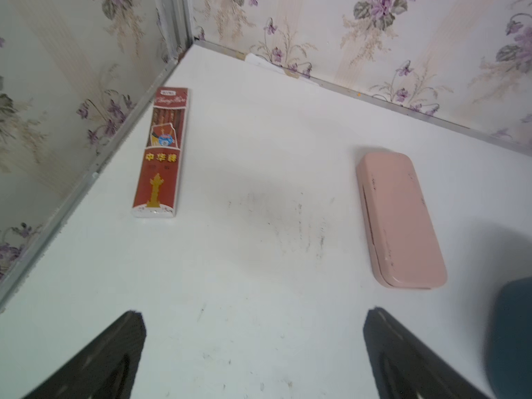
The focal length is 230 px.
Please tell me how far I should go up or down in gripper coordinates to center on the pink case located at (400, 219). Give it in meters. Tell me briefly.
The gripper should go 0.071 m down.
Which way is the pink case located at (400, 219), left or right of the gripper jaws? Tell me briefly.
Right!
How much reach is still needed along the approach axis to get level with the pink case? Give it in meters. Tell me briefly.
0.172 m forward.
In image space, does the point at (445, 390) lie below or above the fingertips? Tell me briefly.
In the photo, the point at (445, 390) is below the fingertips.
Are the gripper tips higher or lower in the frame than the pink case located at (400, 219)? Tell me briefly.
In the frame, the gripper tips appear lower than the pink case located at (400, 219).
